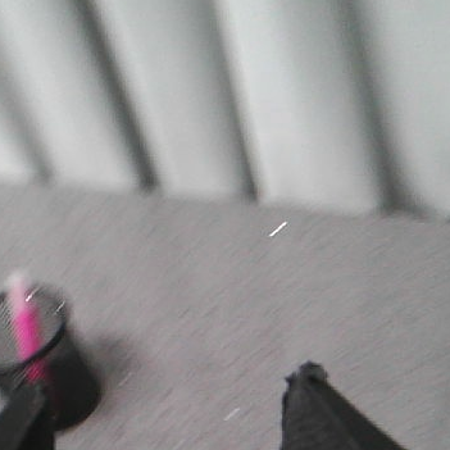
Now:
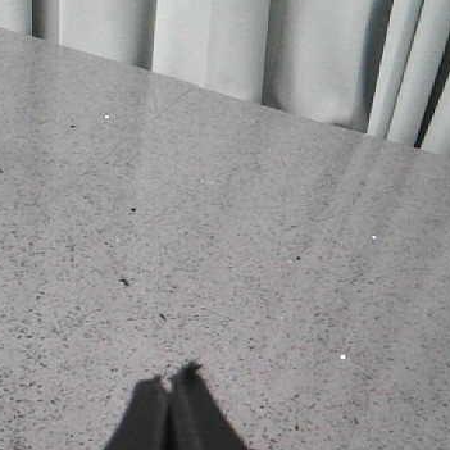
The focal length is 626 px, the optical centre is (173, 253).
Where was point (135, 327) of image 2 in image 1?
out of view
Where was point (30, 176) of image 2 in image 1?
[192, 397]
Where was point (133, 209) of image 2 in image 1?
hidden
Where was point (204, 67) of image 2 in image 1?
[320, 184]
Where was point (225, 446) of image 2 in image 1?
on the gripper
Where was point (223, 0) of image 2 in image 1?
[323, 128]
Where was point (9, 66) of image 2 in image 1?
[137, 240]
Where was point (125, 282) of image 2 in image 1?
out of view
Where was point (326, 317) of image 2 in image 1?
out of view
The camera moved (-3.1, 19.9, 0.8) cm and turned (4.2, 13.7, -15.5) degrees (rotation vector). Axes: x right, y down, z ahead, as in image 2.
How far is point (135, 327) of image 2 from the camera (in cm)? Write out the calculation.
Same point in image 1: out of view, so can't triangulate
Depth ~ 36.3 cm
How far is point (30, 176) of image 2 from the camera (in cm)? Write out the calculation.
Same point in image 1: (192, 397)
Lens distortion: small
Corrected for the turn = (192, 397) rotated by (-4.2, -13.7, 15.5) degrees = (-7, 430)
Disparity in y = 430 - 176 = 254 px
Pixels from centre = 430 - 253 = 177 px
Depth = (focal length * move down - pixels from centre * move ahead) / disparity = (626 * 19.9 - 177 * 0.8) / 254 = (12457.4 - 141.6) / 254 = 12315.8 / 254 = 48.5 cm
